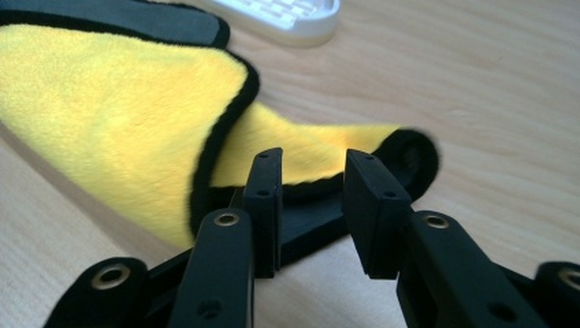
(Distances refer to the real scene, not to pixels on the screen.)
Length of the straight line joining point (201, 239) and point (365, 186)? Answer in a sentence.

The estimated distance from point (365, 186) to point (201, 239) is 44 millimeters.

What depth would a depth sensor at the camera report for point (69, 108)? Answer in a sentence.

The z-distance from the camera to point (69, 108) is 170 millimeters.

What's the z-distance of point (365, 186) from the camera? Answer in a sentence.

Seen from the camera, point (365, 186) lies at a depth of 81 millimeters.

